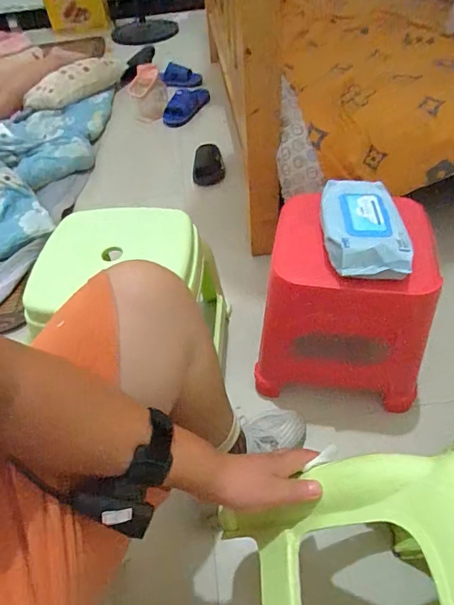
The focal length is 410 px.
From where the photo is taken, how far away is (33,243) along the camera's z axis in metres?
1.09

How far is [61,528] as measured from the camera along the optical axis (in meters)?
0.35

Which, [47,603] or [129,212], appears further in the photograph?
[129,212]

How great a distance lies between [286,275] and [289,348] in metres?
0.17

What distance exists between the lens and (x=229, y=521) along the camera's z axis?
0.47m

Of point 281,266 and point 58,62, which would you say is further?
point 58,62

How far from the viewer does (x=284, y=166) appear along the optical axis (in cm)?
90.2

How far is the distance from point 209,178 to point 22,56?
1.27m

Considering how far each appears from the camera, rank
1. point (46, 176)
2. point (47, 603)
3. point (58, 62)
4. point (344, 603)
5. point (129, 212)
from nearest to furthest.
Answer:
point (47, 603)
point (344, 603)
point (129, 212)
point (46, 176)
point (58, 62)

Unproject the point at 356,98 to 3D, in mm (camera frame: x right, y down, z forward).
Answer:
(301, -474, 944)

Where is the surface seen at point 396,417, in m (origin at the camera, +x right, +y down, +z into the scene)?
(0.327, 0.221, 0.785)

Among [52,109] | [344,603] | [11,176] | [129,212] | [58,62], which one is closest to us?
[344,603]

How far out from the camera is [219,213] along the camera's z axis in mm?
1281

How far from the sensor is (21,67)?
6.497ft

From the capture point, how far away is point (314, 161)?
2.894 ft

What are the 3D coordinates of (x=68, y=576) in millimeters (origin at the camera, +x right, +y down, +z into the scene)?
(-132, 229, 339)

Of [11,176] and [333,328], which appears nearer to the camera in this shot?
[333,328]

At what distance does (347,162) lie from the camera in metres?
0.91

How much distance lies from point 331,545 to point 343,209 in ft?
1.73

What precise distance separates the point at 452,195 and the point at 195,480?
42.18 inches

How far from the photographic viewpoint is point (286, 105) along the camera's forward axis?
2.946 ft

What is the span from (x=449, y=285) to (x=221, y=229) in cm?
77.1

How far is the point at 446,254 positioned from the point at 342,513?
1.03 m
